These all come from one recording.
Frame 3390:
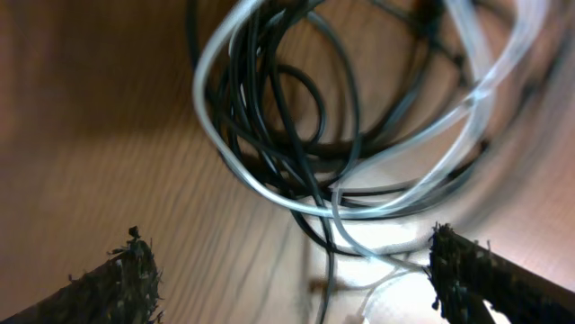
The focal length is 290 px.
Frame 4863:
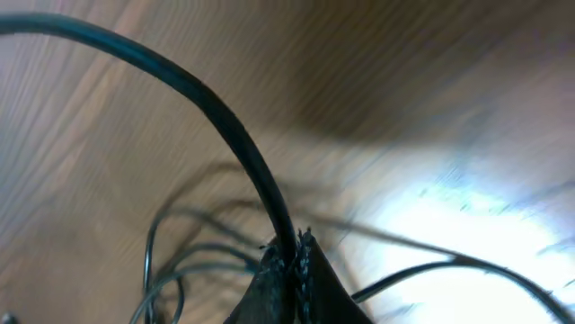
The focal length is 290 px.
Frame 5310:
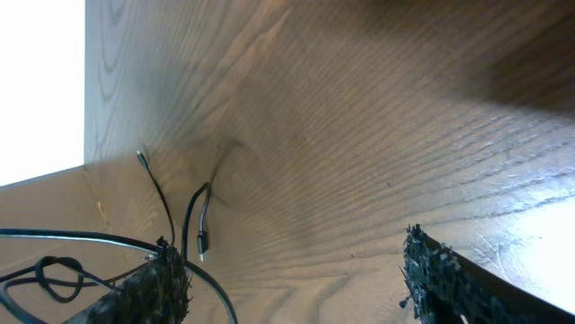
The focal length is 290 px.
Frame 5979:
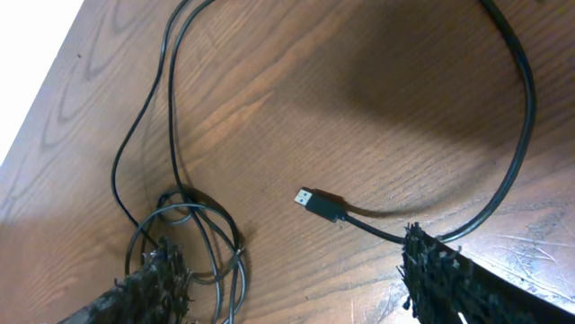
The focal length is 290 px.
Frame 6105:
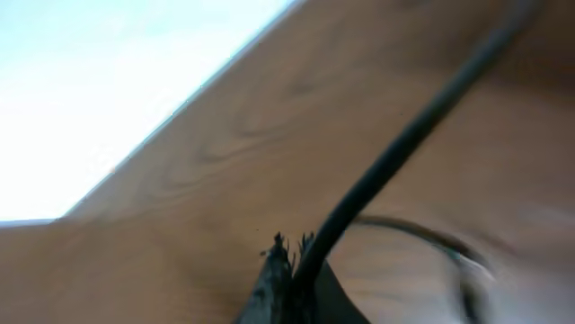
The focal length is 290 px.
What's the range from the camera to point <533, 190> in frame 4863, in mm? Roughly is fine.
129 mm
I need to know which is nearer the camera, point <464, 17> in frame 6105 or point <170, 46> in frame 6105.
Point <464, 17> in frame 6105
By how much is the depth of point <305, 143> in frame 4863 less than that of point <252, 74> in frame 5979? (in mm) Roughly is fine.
108 mm
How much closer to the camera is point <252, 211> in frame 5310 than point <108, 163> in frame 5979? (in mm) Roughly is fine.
108 mm
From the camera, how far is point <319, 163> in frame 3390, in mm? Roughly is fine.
172 mm
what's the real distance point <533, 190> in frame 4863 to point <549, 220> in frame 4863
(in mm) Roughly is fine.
15 mm
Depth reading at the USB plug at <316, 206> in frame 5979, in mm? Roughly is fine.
236 mm
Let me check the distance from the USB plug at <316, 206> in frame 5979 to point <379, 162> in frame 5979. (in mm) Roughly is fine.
61 mm
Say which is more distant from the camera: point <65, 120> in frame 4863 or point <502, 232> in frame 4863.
Point <65, 120> in frame 4863
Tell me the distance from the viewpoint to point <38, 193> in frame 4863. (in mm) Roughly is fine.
286 mm
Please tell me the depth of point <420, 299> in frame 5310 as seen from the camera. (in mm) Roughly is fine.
71 mm
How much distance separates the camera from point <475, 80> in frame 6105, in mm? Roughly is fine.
231 mm
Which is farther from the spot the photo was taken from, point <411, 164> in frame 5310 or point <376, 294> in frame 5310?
Point <376, 294> in frame 5310
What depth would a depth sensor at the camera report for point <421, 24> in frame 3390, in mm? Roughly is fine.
167 mm
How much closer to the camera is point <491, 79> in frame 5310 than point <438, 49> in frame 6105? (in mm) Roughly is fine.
122 mm
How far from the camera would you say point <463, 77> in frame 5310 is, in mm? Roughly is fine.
134 mm
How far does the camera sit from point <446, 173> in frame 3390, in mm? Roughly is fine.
185 mm
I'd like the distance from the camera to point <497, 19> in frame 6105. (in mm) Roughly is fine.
225 mm
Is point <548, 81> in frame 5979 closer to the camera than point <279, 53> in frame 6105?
Yes
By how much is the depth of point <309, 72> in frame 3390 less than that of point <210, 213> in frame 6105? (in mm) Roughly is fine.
252 mm
